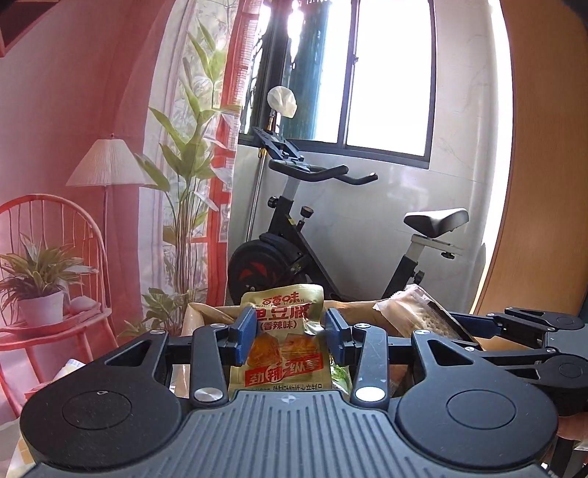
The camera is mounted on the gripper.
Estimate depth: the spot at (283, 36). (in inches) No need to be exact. Around 56 inches
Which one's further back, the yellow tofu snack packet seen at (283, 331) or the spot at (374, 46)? The spot at (374, 46)
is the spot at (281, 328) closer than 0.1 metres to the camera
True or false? False
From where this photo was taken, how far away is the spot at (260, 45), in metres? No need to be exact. Around 1.41 metres
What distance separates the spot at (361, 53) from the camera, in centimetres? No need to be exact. Around 123 centimetres
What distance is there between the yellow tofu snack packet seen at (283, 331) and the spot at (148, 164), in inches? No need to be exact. Around 28 inches
